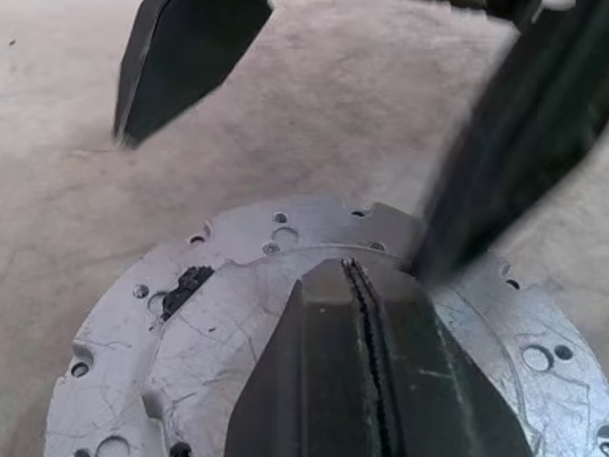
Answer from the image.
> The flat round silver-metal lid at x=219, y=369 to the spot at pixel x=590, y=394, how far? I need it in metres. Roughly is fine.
0.07 m
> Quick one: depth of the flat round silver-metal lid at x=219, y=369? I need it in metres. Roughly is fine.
0.11 m
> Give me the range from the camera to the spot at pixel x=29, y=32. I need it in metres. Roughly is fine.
0.23 m
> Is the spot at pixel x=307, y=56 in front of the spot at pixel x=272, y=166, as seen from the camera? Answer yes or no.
no
